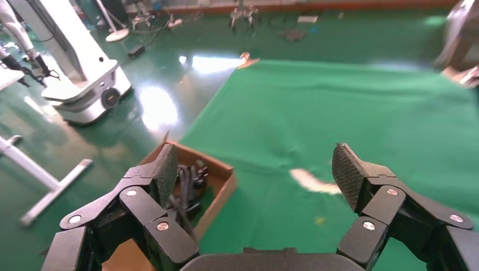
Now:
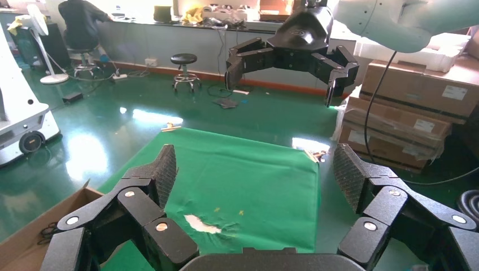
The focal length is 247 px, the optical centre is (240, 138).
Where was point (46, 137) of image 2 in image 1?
[121, 92]
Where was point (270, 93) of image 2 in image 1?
[344, 15]
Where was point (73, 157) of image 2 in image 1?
[146, 109]
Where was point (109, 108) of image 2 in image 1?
[170, 57]
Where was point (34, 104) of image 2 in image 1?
[104, 61]
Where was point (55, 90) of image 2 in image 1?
[120, 46]
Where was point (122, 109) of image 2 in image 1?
[181, 58]
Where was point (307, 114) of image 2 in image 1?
[396, 35]
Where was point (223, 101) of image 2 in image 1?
[288, 33]
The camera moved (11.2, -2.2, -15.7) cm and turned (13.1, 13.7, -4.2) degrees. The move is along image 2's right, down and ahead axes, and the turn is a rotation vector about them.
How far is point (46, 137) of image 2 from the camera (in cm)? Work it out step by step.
Same point in image 1: (121, 92)
Lens distortion: small
Corrected for the turn = (121, 92) rotated by (-13.1, -13.7, 4.2) degrees = (43, 134)
Disparity in x = 43 - 46 = -3 px, too small to triangulate
Depth by eye ≈ 218.2 cm
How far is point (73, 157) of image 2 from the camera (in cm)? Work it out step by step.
Same point in image 1: (146, 109)
Lens distortion: small
Corrected for the turn = (146, 109) rotated by (-13.1, -13.7, 4.2) degrees = (71, 156)
Disparity in x = 71 - 73 = -2 px, too small to triangulate
Depth by eye ≈ 204.6 cm
